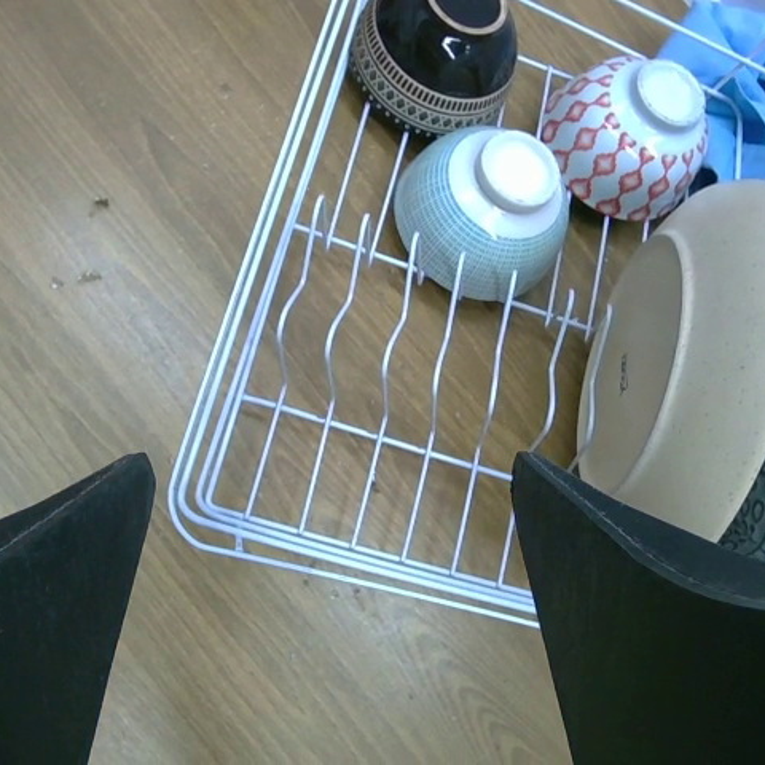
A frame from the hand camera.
<question>Which way, and how far, should the hand shift sideways to be centered on the pink patterned bowl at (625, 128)? Use cm.</question>
<answer>17.8 cm to the right</answer>
<question>Should you shift left or right to be lined up with the cream plate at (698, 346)?</question>
<answer>right</answer>
<question>By how much should the gripper move forward to bring its tips level with the rack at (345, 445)? Use cm.</question>
<answer>approx. 13.0 cm</answer>
<question>how much further forward from the gripper tips to the pink patterned bowl
Use cm.</question>
<answer>approx. 29.1 cm</answer>
